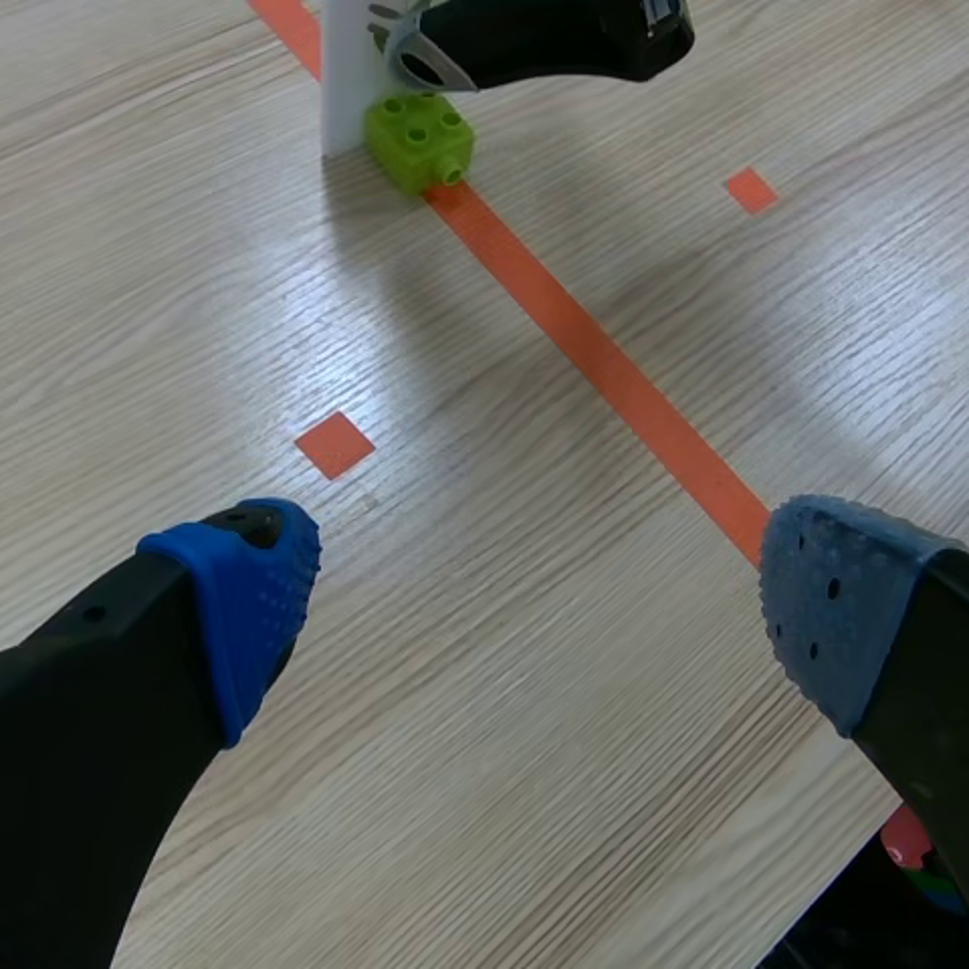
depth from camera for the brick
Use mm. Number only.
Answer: 305
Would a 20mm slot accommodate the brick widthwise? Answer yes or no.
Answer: No.
